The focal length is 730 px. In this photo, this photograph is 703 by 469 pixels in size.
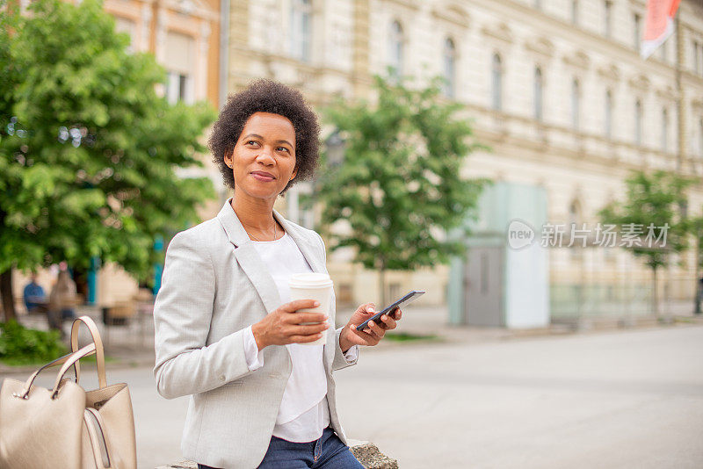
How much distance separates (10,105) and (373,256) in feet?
29.8

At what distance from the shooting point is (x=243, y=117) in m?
2.58

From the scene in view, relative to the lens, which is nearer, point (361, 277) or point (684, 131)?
point (684, 131)

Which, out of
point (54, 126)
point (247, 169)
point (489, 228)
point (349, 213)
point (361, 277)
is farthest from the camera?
point (361, 277)

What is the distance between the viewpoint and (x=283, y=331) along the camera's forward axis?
1999mm

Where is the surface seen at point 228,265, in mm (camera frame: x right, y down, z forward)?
(-385, 98, 2291)

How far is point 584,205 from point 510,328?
15380 millimetres

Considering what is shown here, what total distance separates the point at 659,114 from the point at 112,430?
98.7 ft

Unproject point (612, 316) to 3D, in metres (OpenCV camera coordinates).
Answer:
(8.78, 2.76, 24.48)

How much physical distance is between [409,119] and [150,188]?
24.2 ft

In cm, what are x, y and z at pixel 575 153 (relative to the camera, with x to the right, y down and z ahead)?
(1021, -371, 3328)

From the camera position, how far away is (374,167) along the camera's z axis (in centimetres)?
1703

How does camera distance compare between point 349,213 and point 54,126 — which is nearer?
point 54,126

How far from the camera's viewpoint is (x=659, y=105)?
2742 cm

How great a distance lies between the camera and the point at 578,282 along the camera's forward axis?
26.0 m

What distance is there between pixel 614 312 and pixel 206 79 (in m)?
15.4

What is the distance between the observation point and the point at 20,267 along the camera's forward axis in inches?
445

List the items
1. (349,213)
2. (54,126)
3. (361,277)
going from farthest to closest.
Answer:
(361,277) → (349,213) → (54,126)

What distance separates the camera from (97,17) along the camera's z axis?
1175cm

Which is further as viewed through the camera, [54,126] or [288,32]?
[288,32]

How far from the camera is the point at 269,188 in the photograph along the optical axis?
2445mm

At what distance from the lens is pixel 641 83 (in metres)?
33.8

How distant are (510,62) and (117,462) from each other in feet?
101
